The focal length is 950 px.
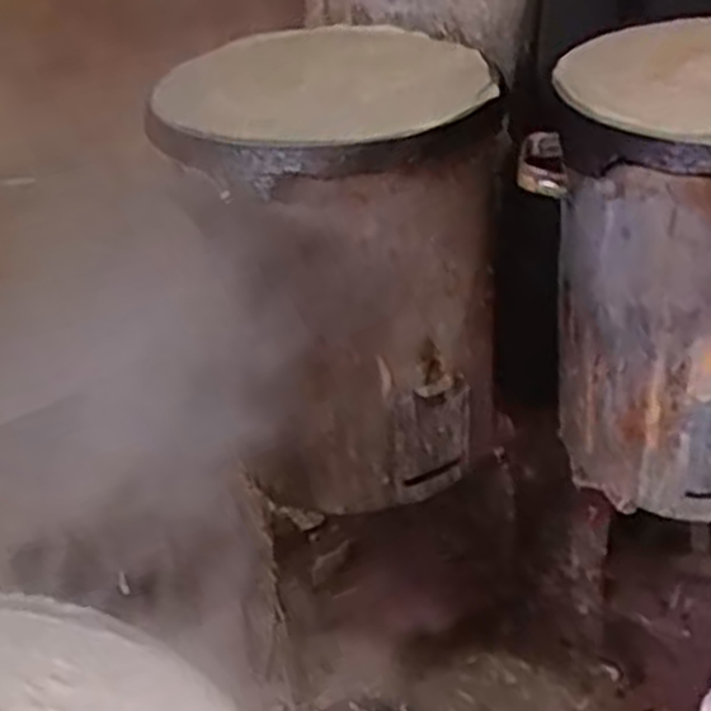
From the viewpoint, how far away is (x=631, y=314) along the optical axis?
3.449ft

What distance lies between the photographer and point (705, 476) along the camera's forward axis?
3.630ft

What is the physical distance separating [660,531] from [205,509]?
0.64m

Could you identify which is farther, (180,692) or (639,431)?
(639,431)

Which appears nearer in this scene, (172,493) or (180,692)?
(180,692)

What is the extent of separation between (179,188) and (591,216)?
0.45 metres

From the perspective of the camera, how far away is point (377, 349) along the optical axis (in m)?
1.11

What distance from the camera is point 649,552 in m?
1.34

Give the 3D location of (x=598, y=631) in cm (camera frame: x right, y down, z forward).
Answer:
(36.1, 41.0, 140.0)

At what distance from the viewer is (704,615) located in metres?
1.46

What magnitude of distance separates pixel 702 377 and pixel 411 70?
0.48 m

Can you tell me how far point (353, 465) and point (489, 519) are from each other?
1.398ft

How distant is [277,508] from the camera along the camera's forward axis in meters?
1.20

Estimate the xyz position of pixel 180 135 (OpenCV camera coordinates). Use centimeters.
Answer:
(-18.2, -23.1, 100.4)

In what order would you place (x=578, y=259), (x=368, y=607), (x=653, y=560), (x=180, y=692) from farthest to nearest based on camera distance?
(x=368, y=607) → (x=653, y=560) → (x=578, y=259) → (x=180, y=692)

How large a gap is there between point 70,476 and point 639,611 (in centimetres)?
86.1

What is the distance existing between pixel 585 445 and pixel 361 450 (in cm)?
29.1

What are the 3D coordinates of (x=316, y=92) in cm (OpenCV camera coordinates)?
(-4.4, -30.1, 108.4)

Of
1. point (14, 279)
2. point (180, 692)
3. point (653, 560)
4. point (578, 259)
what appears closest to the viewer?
point (180, 692)

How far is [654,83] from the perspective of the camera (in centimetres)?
102.0

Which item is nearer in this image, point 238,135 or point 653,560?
point 238,135

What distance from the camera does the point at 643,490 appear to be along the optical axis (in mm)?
1172

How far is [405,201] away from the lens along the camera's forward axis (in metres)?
1.00
